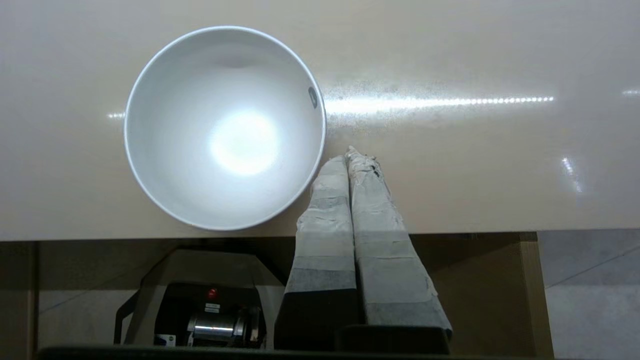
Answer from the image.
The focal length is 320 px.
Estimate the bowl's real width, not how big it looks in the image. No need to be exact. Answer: The bowl: about 11 centimeters.
